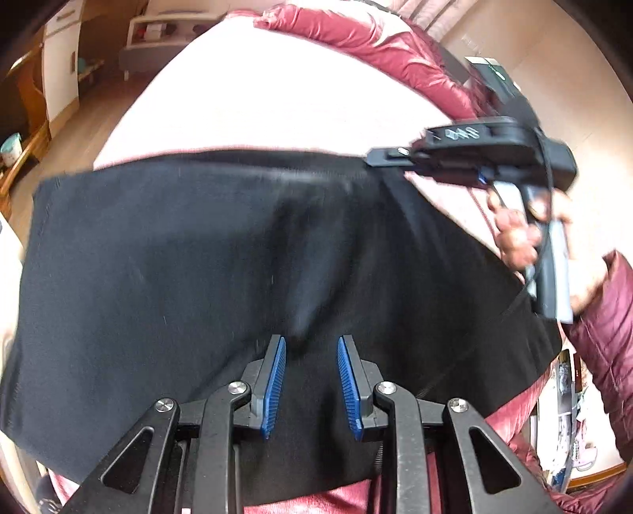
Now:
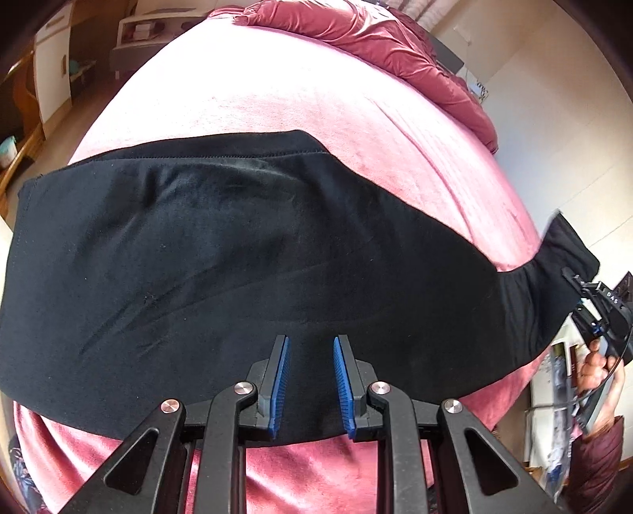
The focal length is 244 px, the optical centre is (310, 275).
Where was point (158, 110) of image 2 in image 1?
[209, 105]
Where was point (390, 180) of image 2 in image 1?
[437, 198]
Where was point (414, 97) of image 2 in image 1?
[431, 109]
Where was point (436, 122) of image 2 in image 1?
hidden
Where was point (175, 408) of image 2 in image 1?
on the gripper
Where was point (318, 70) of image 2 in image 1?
[351, 80]
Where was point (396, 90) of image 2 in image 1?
[417, 103]
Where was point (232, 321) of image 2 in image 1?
hidden
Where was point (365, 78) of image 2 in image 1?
[390, 89]
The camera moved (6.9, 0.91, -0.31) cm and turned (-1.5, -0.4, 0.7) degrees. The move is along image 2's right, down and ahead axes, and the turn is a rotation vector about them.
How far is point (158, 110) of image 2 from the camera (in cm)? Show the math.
In image 1: (209, 105)
Lens distortion: too large to triangulate
Depth ~ 18.8 cm
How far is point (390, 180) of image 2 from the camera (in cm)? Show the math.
In image 1: (437, 198)
Lens distortion: too large to triangulate
Depth ~ 28.1 cm
